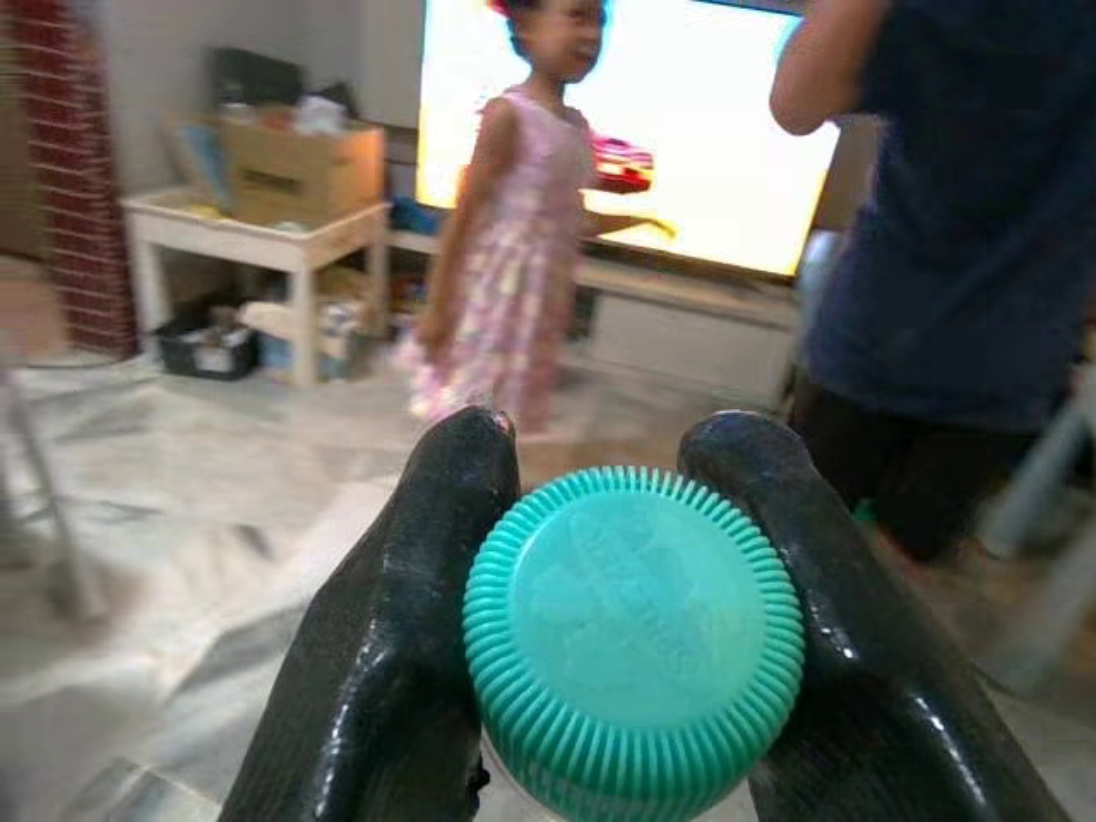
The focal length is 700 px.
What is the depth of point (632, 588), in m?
0.065
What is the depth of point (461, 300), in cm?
114.4
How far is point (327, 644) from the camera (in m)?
0.061
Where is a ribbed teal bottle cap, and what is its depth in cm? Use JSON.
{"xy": [631, 643], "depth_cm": 6.2}
